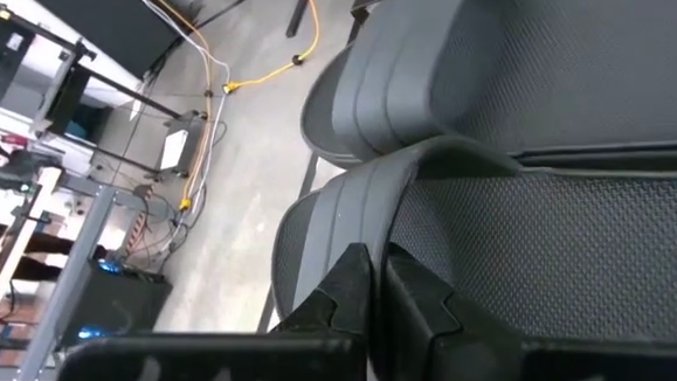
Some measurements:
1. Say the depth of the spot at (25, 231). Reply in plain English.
The z-distance from the camera to the spot at (25, 231) is 2.15 m.
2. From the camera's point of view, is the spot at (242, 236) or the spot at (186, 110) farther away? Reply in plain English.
Of the spot at (186, 110) and the spot at (242, 236), the one with the larger depth is the spot at (186, 110).
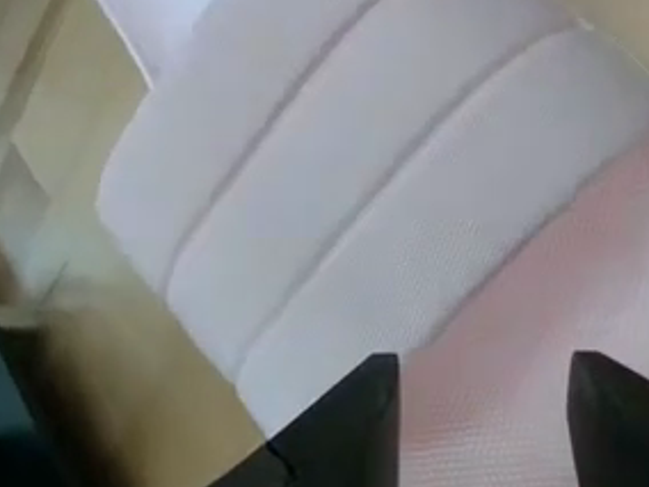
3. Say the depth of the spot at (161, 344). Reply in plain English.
The z-distance from the camera to the spot at (161, 344) is 0.22 m.
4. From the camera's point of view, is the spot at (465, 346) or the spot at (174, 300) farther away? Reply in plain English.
Of the spot at (174, 300) and the spot at (465, 346), the one with the larger depth is the spot at (174, 300).
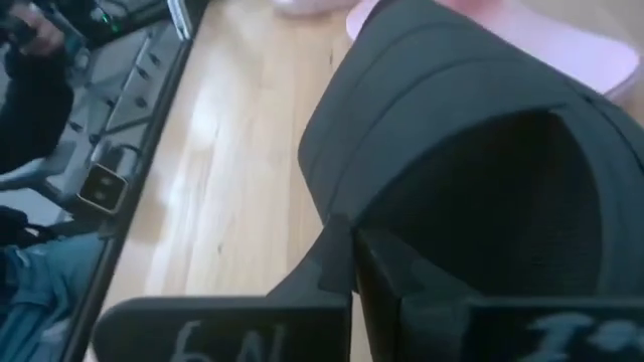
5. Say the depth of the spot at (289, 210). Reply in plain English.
The z-distance from the camera to the spot at (289, 210) is 0.27 m.
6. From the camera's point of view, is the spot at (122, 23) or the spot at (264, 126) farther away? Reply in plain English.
Of the spot at (264, 126) and the spot at (122, 23), the one with the larger depth is the spot at (122, 23).
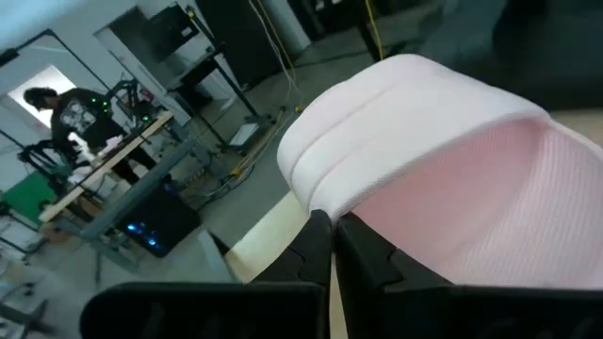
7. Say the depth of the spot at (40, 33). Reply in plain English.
The z-distance from the camera to the spot at (40, 33) is 2.86 m.
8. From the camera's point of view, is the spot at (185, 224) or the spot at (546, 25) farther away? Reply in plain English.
Of the spot at (546, 25) and the spot at (185, 224), the one with the larger depth is the spot at (185, 224).
